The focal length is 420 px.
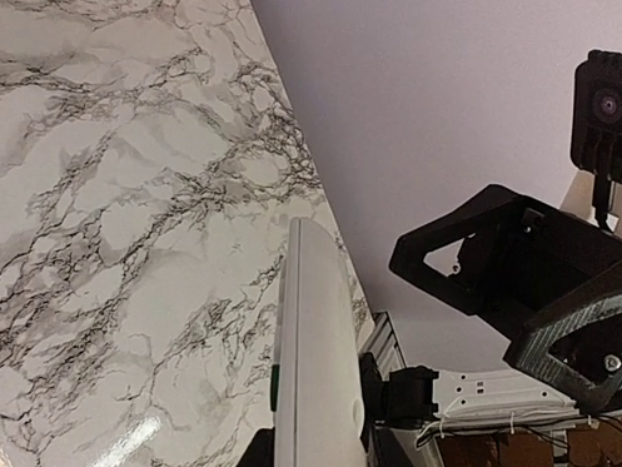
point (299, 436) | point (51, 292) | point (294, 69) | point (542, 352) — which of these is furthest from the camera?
point (294, 69)

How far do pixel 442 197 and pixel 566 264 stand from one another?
52.4 centimetres

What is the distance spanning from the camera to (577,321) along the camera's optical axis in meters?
0.112

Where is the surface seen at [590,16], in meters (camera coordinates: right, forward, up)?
(0.409, 0.470, 0.318)

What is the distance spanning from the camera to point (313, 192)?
690 millimetres

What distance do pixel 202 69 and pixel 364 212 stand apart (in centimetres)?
37.6

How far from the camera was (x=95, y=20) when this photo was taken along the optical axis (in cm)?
38.6

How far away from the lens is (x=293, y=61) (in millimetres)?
711

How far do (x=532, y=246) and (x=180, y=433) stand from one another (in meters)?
0.359

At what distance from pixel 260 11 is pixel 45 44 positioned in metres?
0.467

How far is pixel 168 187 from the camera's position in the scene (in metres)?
0.439

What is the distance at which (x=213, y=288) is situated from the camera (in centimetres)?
46.1

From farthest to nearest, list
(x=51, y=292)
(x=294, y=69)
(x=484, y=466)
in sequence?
(x=484, y=466) → (x=294, y=69) → (x=51, y=292)

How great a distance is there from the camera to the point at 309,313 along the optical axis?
0.341ft

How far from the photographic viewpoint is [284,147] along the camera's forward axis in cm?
64.5

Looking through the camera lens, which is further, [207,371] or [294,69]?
[294,69]

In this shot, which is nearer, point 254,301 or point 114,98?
point 114,98

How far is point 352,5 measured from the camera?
0.632m

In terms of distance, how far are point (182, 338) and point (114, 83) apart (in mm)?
278

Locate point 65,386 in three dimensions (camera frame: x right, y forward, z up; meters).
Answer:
(-0.202, 0.293, -0.126)

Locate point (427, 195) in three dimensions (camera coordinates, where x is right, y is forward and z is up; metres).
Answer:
(0.194, 0.685, 0.062)

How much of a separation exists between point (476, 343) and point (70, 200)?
718 millimetres

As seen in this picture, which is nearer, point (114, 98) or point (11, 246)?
point (11, 246)
